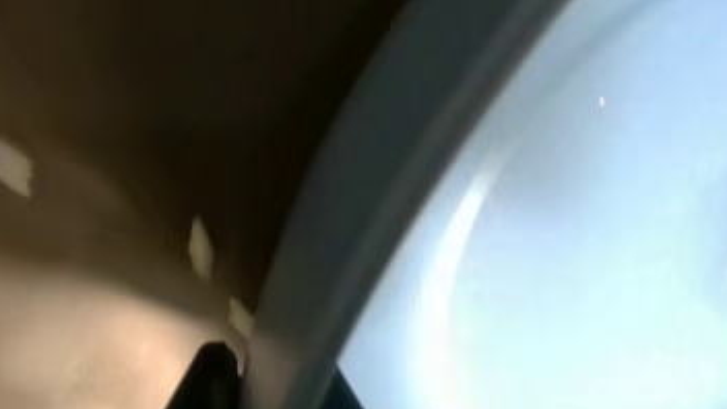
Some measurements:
In camera coordinates, the point at x=73, y=350 has a depth of 10 cm.
The camera sees the point at x=381, y=36 at a depth of 9 cm.
The z-distance from the camera to the point at x=269, y=83 is 8 cm.
Between the point at x=106, y=67 and the point at x=430, y=193, the one closer to the camera is the point at x=106, y=67.
The picture puts the point at x=412, y=83 at a depth of 9 cm.
